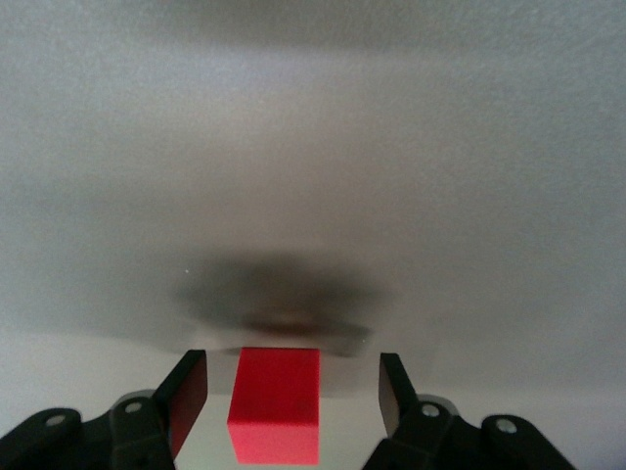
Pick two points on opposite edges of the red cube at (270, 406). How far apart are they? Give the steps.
True span ≈ 3.3 cm
Edges: (230, 406), (319, 407)
Span in the image = √((319 - 230)² + (407 - 406)²) = 89 px
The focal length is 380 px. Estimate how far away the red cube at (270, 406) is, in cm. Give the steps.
Depth = focal length × true span / span in the image = 380 × 3.3 / 89 = 14.1 cm
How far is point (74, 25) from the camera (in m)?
0.088
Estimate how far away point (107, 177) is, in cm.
11.2
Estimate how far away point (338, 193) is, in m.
0.115
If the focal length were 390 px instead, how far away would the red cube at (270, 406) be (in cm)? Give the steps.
Depth = focal length × true span / span in the image = 390 × 3.3 / 89 = 14.5 cm
